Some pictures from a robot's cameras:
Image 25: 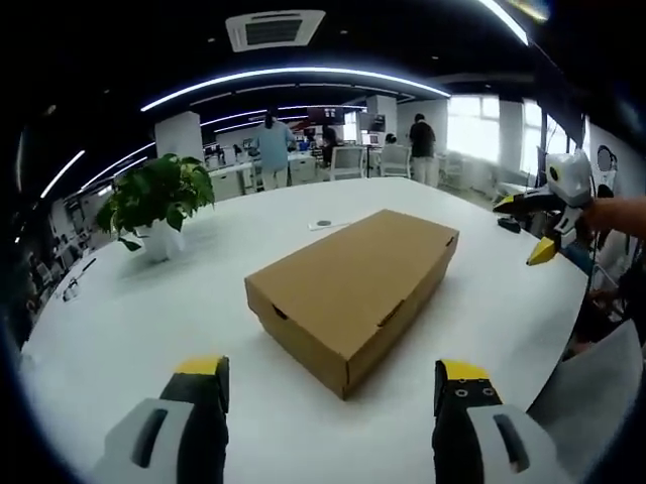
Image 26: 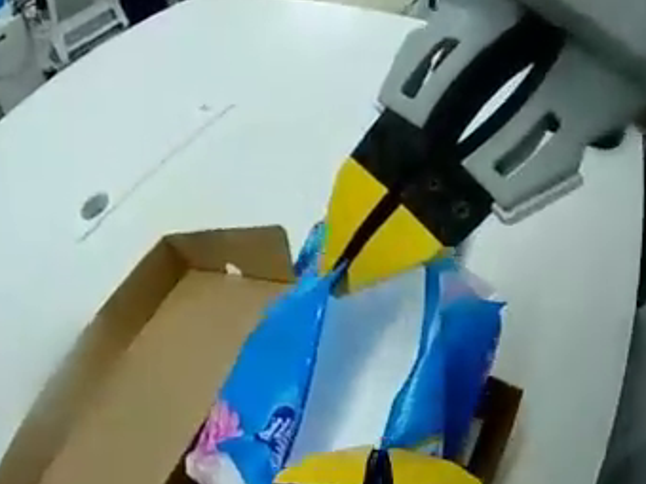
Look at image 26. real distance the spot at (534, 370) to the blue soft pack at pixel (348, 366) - 23.0 cm
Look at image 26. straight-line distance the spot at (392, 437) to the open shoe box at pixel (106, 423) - 23.5 cm
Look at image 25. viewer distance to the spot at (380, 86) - 369.8 cm
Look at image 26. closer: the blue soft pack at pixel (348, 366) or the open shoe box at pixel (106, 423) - the blue soft pack
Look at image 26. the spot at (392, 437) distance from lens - 11.5 cm
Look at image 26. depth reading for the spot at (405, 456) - 9.5 cm
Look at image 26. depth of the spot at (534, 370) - 28.7 cm
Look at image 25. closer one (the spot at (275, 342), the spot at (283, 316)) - the spot at (283, 316)
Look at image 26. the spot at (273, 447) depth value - 12.3 cm
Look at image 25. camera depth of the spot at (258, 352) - 24.9 cm
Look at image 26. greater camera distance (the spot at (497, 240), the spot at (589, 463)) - the spot at (497, 240)
